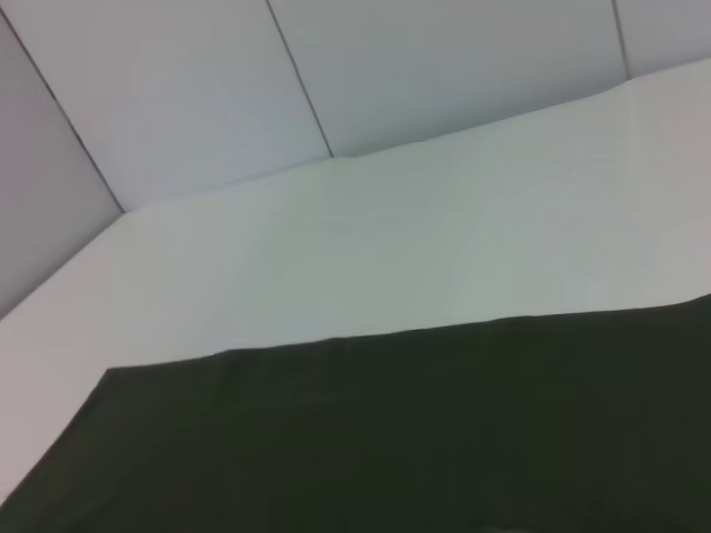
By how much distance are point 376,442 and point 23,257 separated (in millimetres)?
758

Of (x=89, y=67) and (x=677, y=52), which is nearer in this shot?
(x=677, y=52)

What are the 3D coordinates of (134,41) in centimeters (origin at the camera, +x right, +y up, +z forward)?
(-32.1, 32.1, 96.1)

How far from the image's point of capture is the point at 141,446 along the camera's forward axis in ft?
1.73

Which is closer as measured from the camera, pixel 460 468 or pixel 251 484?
pixel 460 468

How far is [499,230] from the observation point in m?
0.61

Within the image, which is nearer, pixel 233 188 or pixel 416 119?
pixel 416 119

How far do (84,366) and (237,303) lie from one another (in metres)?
0.17

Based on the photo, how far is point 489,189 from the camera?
694mm

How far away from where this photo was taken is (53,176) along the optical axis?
104.9cm

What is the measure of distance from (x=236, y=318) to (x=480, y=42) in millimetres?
451

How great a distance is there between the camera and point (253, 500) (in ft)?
1.40

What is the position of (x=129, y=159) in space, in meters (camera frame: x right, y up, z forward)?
(-0.375, 0.176, 1.092)

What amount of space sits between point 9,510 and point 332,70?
63.1 centimetres

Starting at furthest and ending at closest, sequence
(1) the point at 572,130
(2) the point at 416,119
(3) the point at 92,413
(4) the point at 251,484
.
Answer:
(2) the point at 416,119
(1) the point at 572,130
(3) the point at 92,413
(4) the point at 251,484

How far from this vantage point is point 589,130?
728 millimetres

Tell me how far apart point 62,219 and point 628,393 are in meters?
0.92

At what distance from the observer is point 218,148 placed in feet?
3.37

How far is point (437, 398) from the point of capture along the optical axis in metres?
0.44

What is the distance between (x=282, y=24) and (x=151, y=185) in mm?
379

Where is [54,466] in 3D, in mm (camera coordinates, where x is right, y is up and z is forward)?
(-248, -161, 550)

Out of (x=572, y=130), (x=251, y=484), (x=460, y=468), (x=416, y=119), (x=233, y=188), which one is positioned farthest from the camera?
(x=233, y=188)

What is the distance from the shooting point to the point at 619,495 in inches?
13.00
